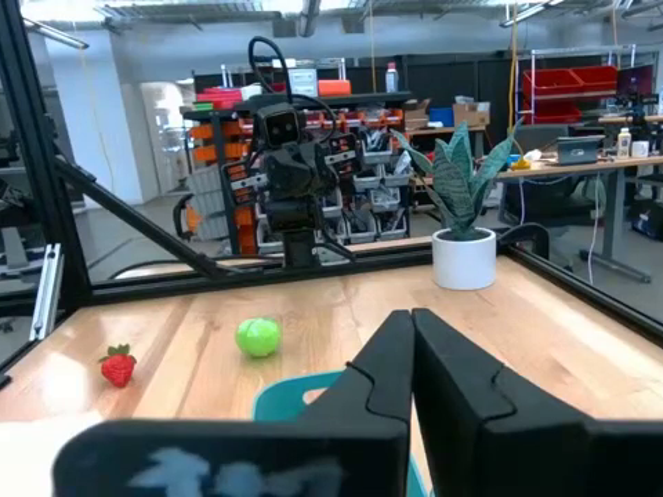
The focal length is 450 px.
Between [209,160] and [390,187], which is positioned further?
[209,160]

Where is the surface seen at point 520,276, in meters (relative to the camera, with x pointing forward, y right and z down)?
(0.674, 0.295, 0.044)

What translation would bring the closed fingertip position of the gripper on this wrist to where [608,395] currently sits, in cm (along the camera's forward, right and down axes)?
(27.1, 23.0, 11.3)

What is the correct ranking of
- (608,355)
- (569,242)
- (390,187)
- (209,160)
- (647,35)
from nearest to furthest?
1. (608,355)
2. (390,187)
3. (209,160)
4. (569,242)
5. (647,35)

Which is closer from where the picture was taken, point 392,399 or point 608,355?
point 392,399

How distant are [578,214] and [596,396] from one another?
3.05 meters

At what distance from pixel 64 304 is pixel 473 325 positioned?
61.4 centimetres

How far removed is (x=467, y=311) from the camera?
0.57 metres

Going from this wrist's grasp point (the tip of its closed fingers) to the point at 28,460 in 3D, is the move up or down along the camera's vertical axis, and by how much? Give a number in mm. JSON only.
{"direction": "down", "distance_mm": 154}

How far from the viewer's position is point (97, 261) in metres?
3.81

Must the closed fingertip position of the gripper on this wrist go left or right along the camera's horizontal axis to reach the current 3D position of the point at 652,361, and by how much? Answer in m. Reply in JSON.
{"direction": "right", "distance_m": 0.301}

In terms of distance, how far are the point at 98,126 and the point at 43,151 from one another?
16.521 ft

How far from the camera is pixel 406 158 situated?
7.724ft

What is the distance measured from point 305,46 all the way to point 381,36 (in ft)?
2.66

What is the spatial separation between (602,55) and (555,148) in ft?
10.11

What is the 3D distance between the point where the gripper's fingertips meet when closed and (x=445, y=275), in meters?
0.57

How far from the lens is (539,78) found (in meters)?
4.37

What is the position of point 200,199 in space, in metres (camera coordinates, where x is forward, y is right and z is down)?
(2.815, -0.795, -0.302)

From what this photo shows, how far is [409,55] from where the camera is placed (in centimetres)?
451.2

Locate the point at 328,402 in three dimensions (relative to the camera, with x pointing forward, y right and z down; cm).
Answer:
(6.2, 0.0, 2.1)

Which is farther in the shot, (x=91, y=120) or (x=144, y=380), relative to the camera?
(x=91, y=120)

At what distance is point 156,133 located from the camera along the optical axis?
5.22 m

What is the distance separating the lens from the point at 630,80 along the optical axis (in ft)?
12.00

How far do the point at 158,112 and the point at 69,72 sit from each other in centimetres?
94.5

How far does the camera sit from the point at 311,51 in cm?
472.3

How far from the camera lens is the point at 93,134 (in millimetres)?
5101

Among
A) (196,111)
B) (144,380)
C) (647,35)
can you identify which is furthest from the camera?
(647,35)
